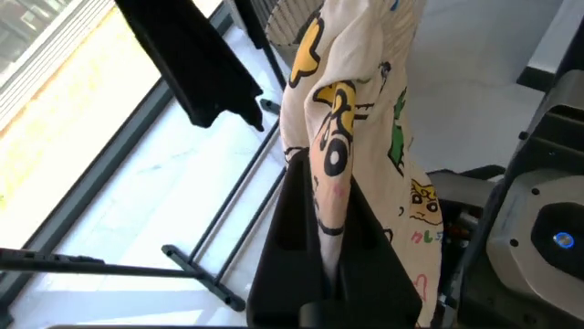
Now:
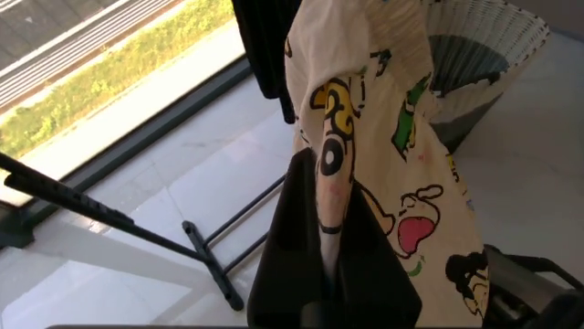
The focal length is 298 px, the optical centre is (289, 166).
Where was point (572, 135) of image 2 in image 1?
[489, 50]
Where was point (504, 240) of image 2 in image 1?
[459, 162]
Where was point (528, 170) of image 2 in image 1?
[462, 92]
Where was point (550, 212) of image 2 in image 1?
[490, 124]
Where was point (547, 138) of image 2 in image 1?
[470, 59]
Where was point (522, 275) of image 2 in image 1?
[477, 186]
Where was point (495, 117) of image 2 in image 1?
[420, 54]
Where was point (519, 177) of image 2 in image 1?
[456, 102]
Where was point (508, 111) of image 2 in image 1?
[430, 44]
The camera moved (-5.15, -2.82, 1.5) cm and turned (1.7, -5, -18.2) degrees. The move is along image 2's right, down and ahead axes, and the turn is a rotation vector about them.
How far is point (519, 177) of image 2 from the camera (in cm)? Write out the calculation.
In image 1: (456, 102)
Lens distortion: small
Without the rotation = (456, 102) rotated by (-1.7, 5, 18.2) degrees = (502, 170)
Disparity in x = 502 − 519 = -17 px
Pixels from centre = 502 − 289 = 213 px
Depth = (focal length × move right − pixels from centre × move ahead) ÷ disparity = (298 × (-5.15) − 213 × 1.5) ÷ (-17) = (-1534.7 − 319.5) ÷ (-17) = -1854.2 ÷ (-17) = 109.1 cm
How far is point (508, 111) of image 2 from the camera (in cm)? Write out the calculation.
In image 1: (430, 44)
Lens distortion: small
Without the rotation = (430, 44) rotated by (-1.7, 5, 18.2) degrees = (493, 104)
Disparity in x = 493 − 508 = -15 px
Pixels from centre = 493 − 289 = 204 px
Depth = (focal length × move right − pixels from centre × move ahead) ÷ disparity = (298 × (-5.15) − 204 × 1.5) ÷ (-15) = (-1534.7 − 306) ÷ (-15) = -1840.7 ÷ (-15) = 122.7 cm
